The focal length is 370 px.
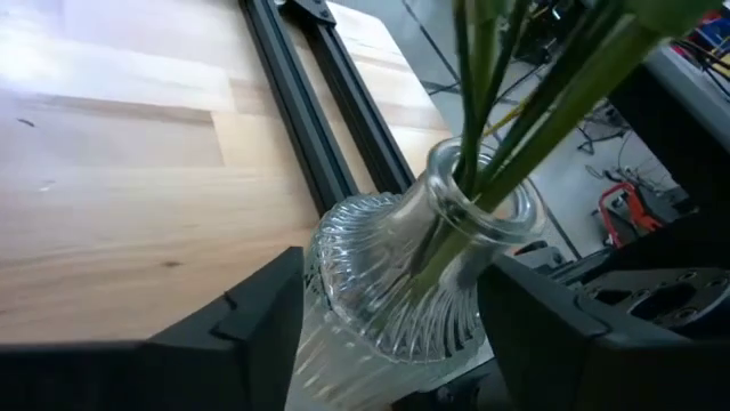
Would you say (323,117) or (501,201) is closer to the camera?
(501,201)

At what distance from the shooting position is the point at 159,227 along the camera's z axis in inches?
6.83

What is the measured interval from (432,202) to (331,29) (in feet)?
0.965

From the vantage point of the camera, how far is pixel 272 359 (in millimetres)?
75

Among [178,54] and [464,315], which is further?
[178,54]

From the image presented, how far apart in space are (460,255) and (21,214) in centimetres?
17.0

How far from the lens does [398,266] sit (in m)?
0.102

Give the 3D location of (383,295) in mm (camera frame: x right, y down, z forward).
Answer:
(6, 26, 104)

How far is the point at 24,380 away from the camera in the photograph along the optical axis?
0.035 meters

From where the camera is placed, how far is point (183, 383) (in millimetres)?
44

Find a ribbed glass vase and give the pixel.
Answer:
(392, 284)

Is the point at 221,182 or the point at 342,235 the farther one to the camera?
the point at 221,182

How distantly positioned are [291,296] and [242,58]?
0.790ft

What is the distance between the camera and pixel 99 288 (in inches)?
5.80

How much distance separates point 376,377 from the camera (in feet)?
0.372

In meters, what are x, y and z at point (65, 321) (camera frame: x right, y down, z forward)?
(-0.110, 0.044, 0.136)

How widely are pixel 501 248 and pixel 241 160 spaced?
0.569ft

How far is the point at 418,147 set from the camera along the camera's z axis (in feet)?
1.098
